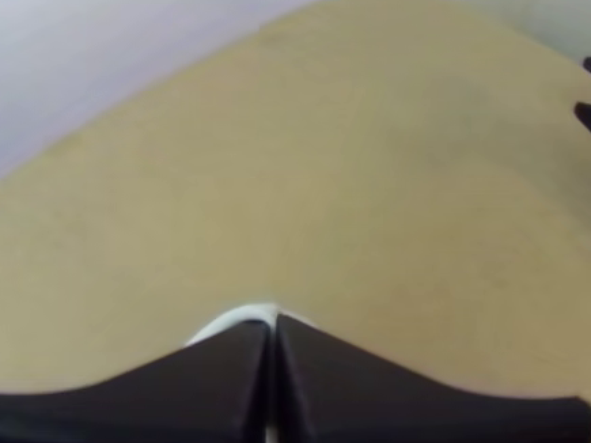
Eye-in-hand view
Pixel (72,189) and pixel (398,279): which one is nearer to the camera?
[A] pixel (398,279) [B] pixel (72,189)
[A]
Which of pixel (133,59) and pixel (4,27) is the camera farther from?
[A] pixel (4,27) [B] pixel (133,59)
[B]
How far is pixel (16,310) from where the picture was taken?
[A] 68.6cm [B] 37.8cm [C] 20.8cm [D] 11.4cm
[B]
